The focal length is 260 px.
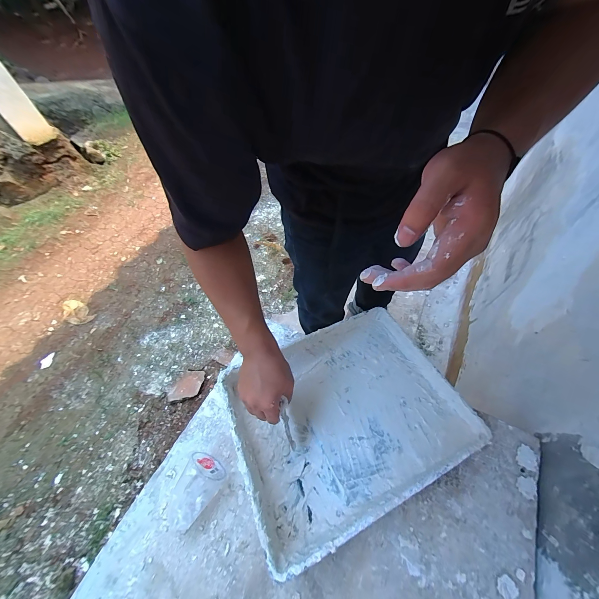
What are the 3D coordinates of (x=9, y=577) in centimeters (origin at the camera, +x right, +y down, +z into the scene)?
(-96.0, 92.1, 84.9)

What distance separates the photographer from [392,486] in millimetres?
375

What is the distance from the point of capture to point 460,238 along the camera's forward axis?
0.533ft

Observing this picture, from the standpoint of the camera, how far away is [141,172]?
2.193 meters

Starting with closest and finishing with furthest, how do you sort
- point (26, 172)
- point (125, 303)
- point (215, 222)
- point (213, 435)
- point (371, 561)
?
point (215, 222) → point (371, 561) → point (213, 435) → point (125, 303) → point (26, 172)

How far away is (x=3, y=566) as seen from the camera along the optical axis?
0.865 m

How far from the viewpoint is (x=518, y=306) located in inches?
25.99

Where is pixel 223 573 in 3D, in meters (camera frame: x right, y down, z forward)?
(-0.108, 0.390, 0.365)

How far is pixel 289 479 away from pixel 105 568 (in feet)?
0.967

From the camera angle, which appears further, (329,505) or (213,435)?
(213,435)

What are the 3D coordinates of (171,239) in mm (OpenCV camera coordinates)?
(-848, -397, 1703)

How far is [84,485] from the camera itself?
978 mm

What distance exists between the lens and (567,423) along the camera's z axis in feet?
1.258

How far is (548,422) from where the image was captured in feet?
1.367

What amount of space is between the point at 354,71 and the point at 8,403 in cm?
180.9

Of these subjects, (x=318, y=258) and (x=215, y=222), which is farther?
(x=318, y=258)

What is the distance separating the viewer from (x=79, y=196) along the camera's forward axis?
2007mm

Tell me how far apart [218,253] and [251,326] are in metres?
0.102

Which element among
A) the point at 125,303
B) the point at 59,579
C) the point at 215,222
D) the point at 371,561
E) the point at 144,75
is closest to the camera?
the point at 144,75

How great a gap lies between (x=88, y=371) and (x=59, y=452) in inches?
13.12

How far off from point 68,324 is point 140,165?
157.3 cm

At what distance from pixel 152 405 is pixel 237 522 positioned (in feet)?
3.011

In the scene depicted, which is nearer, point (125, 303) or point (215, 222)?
point (215, 222)
